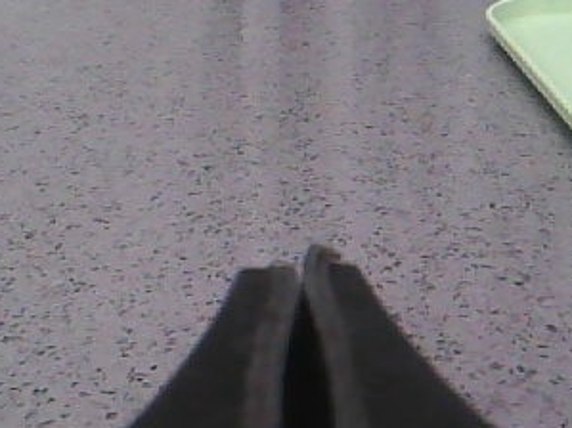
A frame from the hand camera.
### For this image, determine the depth of the surface at (318, 81).
A: 195 cm
B: 92 cm
C: 44 cm
C

### Camera distance of the surface at (8, 400)?
A: 25 cm
B: 6 cm
C: 16 cm
D: 10 cm
A

### Say the depth of the surface at (515, 75).
A: 171 cm
B: 341 cm
C: 43 cm
D: 86 cm
C

### Along the viewing direction, how far away is the surface at (385, 92)?
A: 42 cm
B: 82 cm
A

### Check whether the distance from the camera to the surface at (22, 346) is below 50 cm.
A: No
B: Yes
B

### Looking at this photo, what's the depth of the surface at (159, 188)?
A: 35 cm
B: 55 cm
A

### How far off is the surface at (104, 255) from whoever took this picture?
A: 31 cm
B: 65 cm
A

